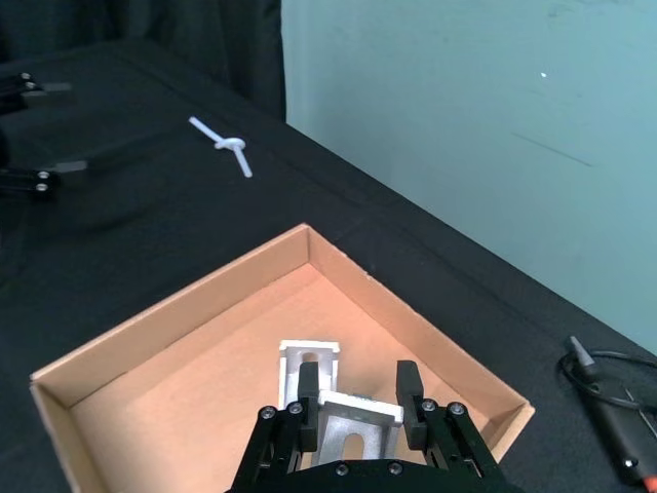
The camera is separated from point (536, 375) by 11.1 in.
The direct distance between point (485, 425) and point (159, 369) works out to 8.5 in.
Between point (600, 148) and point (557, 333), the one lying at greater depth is point (600, 148).
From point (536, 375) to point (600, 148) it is 15.4 in.
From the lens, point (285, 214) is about 15.3 in away.
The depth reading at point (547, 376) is 11.1 in.
